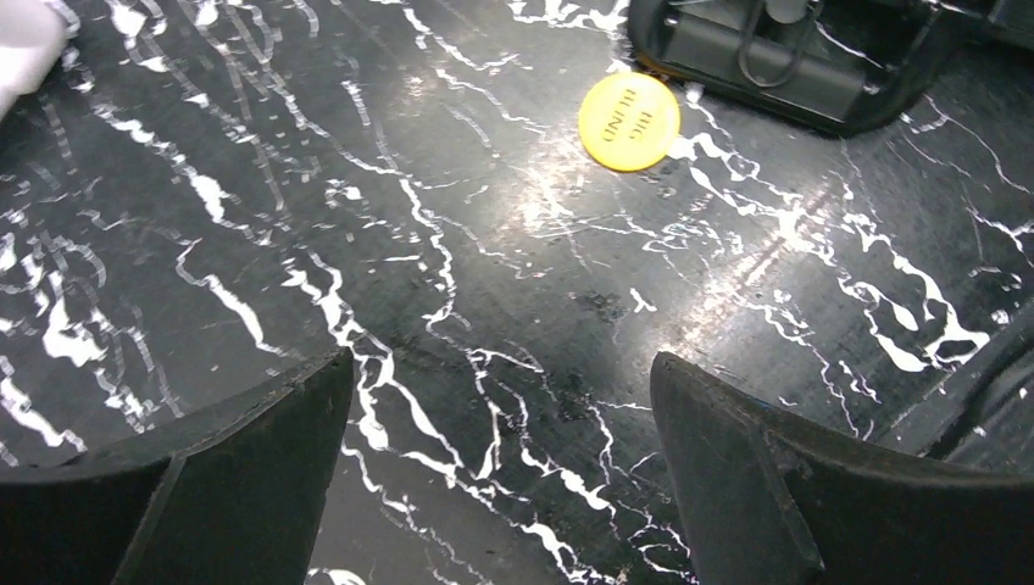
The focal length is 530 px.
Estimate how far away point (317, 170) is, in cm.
28.7
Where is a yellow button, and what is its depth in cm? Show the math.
Location: (629, 118)
Edges: (606, 166), (651, 77)
Size in the image = √((651 − 606)² + (166 − 77)²) = 100 px
Actual size ≈ 4.9 cm
Distance from the camera = focal length × actual size / size in the image = 530 × 4.9 / 100 = 26.0 cm
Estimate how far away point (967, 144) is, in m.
0.249
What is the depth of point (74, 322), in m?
0.308
